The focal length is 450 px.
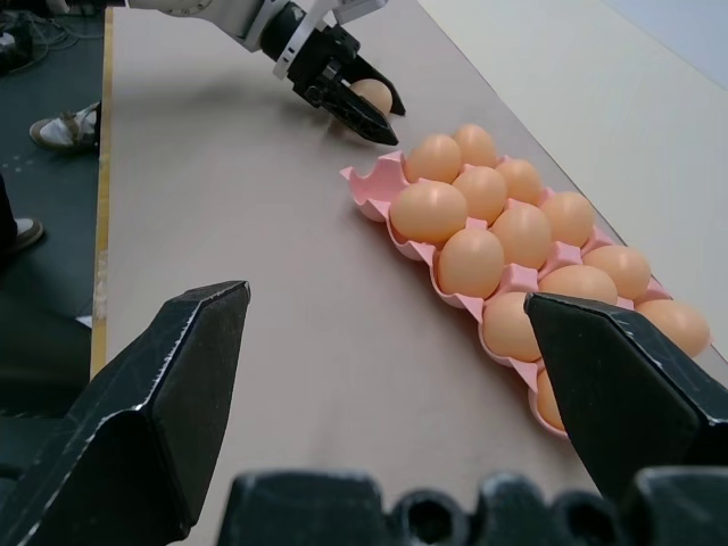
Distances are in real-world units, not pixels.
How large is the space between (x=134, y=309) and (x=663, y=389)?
0.845 ft

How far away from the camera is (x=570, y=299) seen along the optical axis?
0.09 metres

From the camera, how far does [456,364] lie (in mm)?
267

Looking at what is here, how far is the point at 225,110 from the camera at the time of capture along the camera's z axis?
1.306ft

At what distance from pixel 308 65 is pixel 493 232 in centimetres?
20.0

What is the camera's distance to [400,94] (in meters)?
0.46

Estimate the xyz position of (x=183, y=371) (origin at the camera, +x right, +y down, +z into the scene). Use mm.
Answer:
(-25, 14, 65)

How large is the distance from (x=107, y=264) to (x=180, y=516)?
0.805 feet

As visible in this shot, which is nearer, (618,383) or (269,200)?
(618,383)

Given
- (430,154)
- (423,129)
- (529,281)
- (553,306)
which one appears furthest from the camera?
(423,129)

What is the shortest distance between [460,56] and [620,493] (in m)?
0.57

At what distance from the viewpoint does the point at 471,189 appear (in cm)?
30.5

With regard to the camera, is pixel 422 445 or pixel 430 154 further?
pixel 430 154

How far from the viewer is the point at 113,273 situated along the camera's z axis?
26.8 cm

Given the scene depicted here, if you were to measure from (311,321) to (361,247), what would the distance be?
7.3 centimetres

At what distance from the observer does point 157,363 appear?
6.3 centimetres

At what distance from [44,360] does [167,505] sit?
0.45m

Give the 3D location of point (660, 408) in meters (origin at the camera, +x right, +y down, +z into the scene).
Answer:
(0.043, 0.019, 0.063)

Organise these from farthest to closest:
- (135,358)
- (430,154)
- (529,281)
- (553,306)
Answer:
(430,154), (529,281), (553,306), (135,358)

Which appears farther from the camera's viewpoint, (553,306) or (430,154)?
(430,154)

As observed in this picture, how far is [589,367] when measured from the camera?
78mm

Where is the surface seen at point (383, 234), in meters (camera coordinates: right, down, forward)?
(0.019, -0.027, 0.328)

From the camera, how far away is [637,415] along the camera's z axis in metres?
0.07
